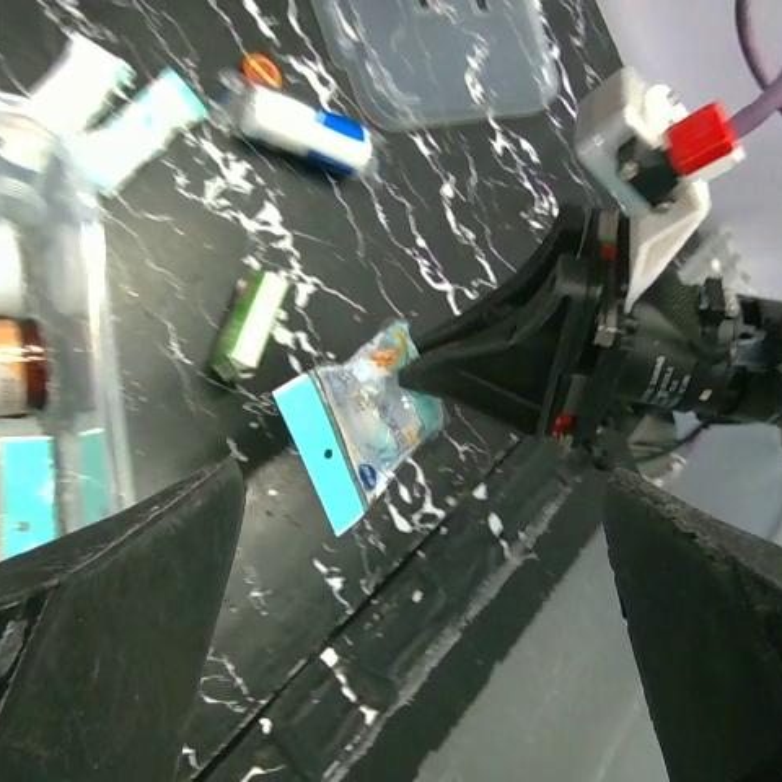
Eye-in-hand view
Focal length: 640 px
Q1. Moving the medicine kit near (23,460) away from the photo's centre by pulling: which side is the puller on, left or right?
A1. Left.

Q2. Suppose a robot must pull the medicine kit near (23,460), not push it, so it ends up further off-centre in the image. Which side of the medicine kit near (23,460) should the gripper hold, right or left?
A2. Left.

